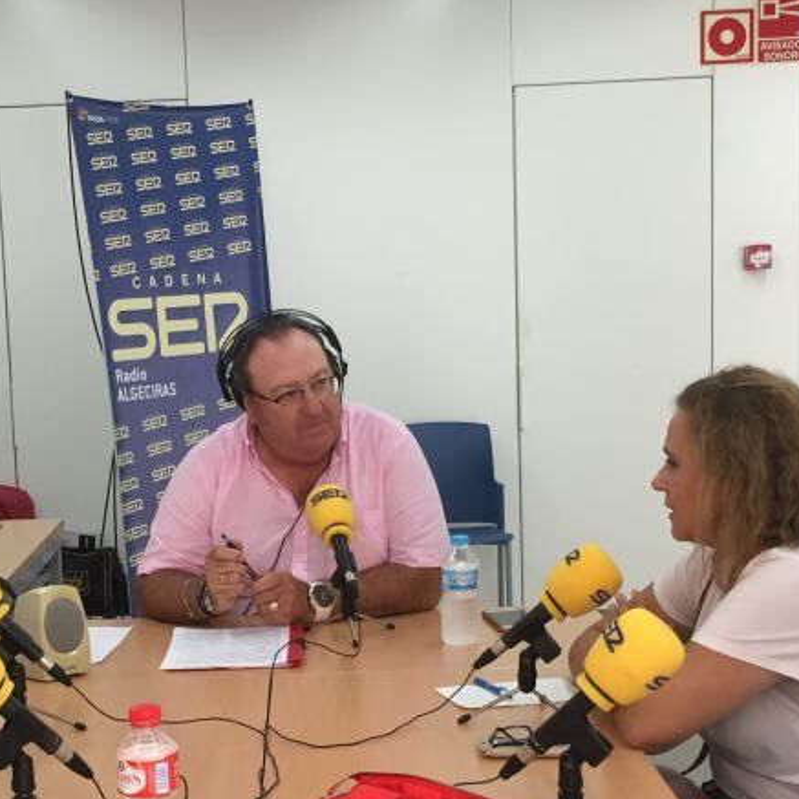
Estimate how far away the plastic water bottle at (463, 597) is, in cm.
317.6
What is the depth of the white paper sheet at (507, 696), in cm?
269.7
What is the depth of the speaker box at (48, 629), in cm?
298.4
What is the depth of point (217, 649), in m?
3.139
